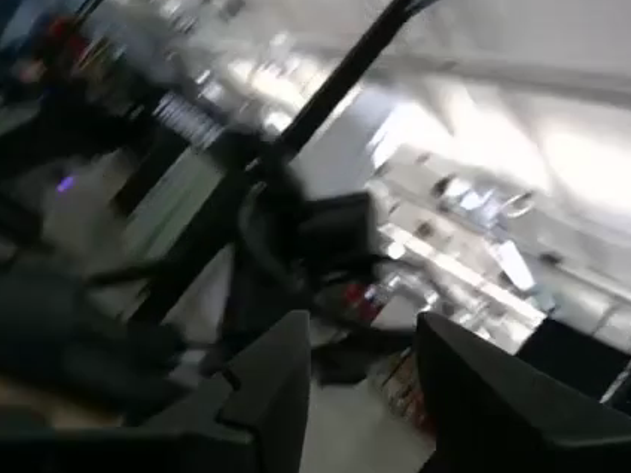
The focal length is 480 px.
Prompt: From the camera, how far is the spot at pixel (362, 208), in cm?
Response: 37.7

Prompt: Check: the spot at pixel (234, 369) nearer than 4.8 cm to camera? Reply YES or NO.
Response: NO.

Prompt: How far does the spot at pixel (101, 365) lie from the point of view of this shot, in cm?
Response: 45.9

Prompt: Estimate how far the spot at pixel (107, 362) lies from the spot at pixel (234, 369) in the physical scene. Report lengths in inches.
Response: 17.6

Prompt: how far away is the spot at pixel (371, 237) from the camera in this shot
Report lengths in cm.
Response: 37.5

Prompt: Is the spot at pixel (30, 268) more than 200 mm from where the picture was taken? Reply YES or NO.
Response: YES.

